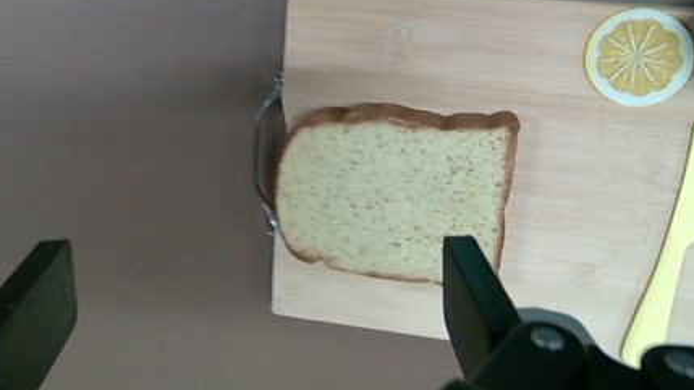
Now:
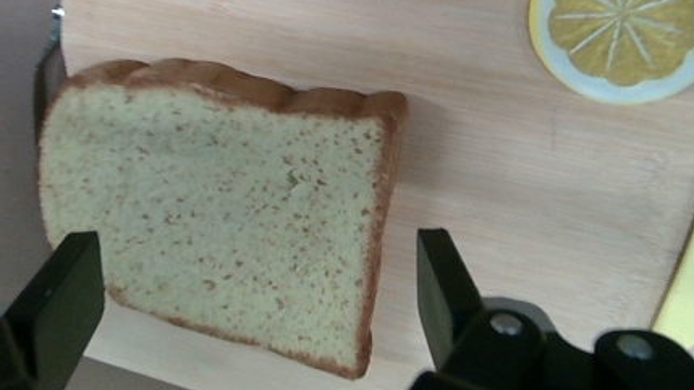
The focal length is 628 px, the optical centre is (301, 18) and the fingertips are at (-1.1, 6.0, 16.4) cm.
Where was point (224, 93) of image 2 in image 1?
[410, 121]
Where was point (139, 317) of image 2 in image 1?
[342, 278]
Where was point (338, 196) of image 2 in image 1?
[481, 177]
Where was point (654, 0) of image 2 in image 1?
[653, 48]
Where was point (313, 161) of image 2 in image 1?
[466, 157]
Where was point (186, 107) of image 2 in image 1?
[385, 132]
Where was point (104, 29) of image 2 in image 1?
[313, 88]
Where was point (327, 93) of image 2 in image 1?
[465, 115]
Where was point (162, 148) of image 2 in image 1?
[367, 159]
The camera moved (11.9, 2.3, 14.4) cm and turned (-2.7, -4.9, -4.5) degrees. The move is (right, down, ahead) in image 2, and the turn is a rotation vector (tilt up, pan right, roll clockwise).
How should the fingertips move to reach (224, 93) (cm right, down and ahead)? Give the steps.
In image 1: (410, 121)
Lens distortion: small
Without the rotation = (410, 121) rotated by (2.7, 4.9, 4.5) degrees = (458, 103)
Parallax in x = 458 − 224 = 234 px
Pixels from centre = 458 − 301 = 157 px
Depth = (focal length × move right − pixels from centre × move ahead) / parallax = (628 × 11.9 − 157 × 14.4) / 234 = (7473.2 − 2260.8) / 234 = 5212.4 / 234 = 22.3 cm
Right of the camera = (x − centre x) × depth / focal length = (224 − 301) × 22.3 / 628 = -2.7 cm
Down from the camera = (y − centre y) × depth / focal length = (93 − 18) × 22.3 / 628 = 2.7 cm
Offset = (right, down, depth) − fingertips = (-2.7, 2.7, 22.3) − (-1.1, 6.0, 16.4) = (-1.6, -3.3, 5.9) cm
If I closed now, would that point be between the fingertips? no
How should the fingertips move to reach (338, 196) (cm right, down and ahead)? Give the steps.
In image 1: (481, 177)
Lens distortion: small
Without the rotation = (481, 177) rotated by (2.7, 4.9, 4.5) degrees = (526, 166)
Parallax in x = 526 − 338 = 188 px
Pixels from centre = 526 − 301 = 225 px
Depth = (focal length × move right − pixels from centre × move ahead) / parallax = (628 × 11.9 − 225 × 14.4) / 188 = (7473.2 − 3240) / 188 = 4233.2 / 188 = 22.5 cm
Right of the camera = (x − centre x) × depth / focal length = (338 − 301) × 22.5 / 628 = 1.3 cm
Down from the camera = (y − centre y) × depth / focal length = (196 − 18) × 22.5 / 628 = 6.4 cm
Offset = (right, down, depth) − fingertips = (1.3, 6.4, 22.5) − (-1.1, 6.0, 16.4) = (2.4, 0.4, 6.1) cm
If I closed now, would that point be between the fingertips? no
